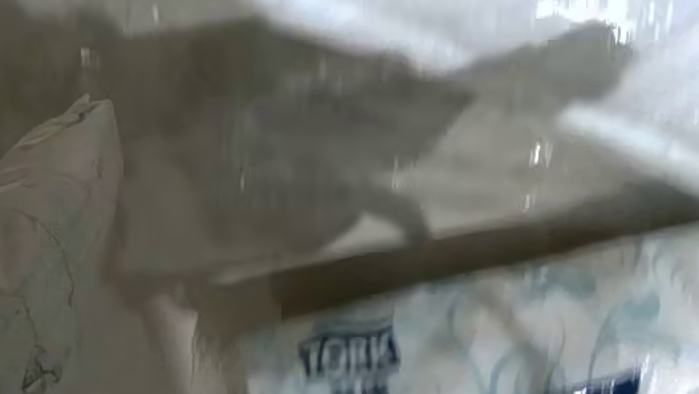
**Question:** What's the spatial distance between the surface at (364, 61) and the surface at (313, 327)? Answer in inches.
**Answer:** 2.1 inches

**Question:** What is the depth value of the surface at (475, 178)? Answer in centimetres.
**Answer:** 18.3 centimetres

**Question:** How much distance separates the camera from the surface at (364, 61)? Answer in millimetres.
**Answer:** 167 millimetres

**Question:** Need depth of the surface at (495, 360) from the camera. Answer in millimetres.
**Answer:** 169 millimetres

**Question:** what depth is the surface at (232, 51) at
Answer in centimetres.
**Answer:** 16.0 centimetres

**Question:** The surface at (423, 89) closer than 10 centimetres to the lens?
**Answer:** no

